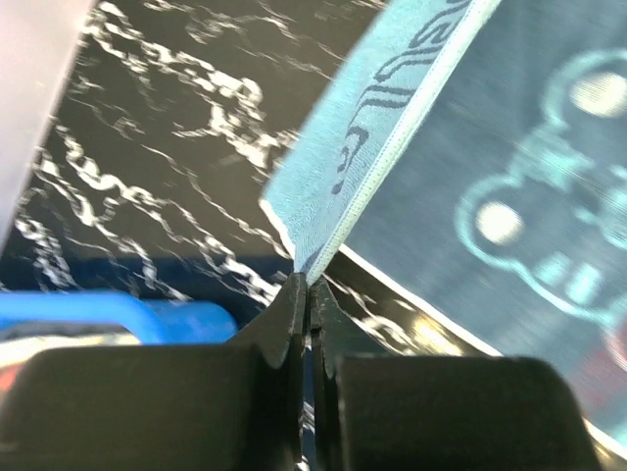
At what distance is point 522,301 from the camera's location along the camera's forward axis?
0.854 feet

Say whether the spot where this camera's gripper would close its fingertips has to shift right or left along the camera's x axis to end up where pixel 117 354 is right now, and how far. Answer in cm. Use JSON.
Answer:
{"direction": "left", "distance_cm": 1.6}

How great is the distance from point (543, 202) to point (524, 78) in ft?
0.274

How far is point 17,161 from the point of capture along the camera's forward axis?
1.347ft

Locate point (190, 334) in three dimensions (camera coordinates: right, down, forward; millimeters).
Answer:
(-86, 66, 264)

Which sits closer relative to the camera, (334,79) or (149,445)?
(149,445)

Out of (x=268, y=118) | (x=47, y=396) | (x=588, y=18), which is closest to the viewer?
(x=47, y=396)

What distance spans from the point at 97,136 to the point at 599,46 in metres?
0.429

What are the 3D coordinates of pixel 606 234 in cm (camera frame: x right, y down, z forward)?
(18.7, -0.3, 24.1)

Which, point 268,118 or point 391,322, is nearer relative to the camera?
point 391,322

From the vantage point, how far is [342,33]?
29.4 centimetres

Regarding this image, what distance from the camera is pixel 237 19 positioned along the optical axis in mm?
324

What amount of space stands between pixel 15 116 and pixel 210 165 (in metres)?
0.222

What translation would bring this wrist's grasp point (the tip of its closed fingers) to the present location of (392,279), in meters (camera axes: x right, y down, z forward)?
(0.061, 0.011, 0.142)

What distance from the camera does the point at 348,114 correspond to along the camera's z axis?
282 mm

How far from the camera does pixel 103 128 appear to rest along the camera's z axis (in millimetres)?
384

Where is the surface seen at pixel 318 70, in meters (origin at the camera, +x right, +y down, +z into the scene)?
(0.003, -0.134, 0.302)

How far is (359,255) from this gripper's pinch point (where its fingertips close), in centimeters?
15.4

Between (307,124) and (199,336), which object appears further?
(307,124)

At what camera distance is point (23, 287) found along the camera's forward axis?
1.447 ft

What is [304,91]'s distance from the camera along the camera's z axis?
0.307 m

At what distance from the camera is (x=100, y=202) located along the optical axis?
391 millimetres

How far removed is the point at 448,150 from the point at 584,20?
0.365 ft

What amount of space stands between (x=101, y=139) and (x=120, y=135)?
0.084ft

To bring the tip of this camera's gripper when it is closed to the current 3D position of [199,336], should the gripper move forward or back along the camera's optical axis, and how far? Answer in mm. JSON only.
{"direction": "forward", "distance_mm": 123}

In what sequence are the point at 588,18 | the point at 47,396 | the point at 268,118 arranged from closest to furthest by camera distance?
1. the point at 47,396
2. the point at 588,18
3. the point at 268,118

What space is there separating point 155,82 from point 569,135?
0.346 metres
